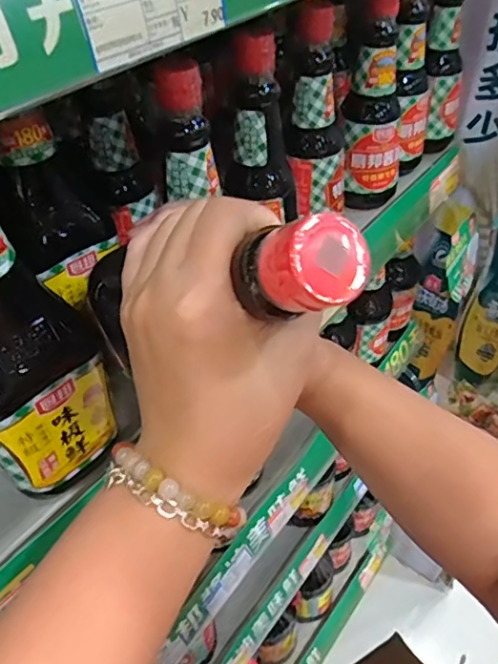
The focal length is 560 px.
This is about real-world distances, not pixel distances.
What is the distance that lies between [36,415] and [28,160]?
0.168 meters

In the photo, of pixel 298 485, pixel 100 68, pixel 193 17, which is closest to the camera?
pixel 100 68

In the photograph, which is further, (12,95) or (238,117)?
(238,117)

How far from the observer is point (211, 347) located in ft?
0.689

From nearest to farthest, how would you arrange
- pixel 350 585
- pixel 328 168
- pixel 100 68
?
pixel 100 68 < pixel 328 168 < pixel 350 585

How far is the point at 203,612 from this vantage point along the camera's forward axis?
63.1cm

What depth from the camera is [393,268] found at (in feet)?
2.634

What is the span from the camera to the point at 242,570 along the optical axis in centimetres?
67.1

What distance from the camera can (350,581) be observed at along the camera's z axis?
48.20 inches

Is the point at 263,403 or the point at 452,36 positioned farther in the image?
the point at 452,36

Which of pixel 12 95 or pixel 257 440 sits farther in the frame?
pixel 257 440

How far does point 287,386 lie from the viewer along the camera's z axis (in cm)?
23.2

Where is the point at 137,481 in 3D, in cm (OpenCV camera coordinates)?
(-4.5, 6.1, 23.1)

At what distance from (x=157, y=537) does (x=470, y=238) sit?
549 mm

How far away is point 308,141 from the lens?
0.496 m

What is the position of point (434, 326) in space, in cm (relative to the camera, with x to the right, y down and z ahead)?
(31.5, -0.9, 93.8)

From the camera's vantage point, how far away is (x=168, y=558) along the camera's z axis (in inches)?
8.73

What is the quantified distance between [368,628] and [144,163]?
111.9 cm

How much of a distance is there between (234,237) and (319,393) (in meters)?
0.160

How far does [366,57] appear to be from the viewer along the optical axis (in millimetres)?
509

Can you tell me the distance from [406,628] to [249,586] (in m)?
0.474

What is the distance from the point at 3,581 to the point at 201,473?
19.3cm

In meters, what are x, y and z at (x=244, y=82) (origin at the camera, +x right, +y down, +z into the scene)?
(-0.003, -0.185, 0.407)
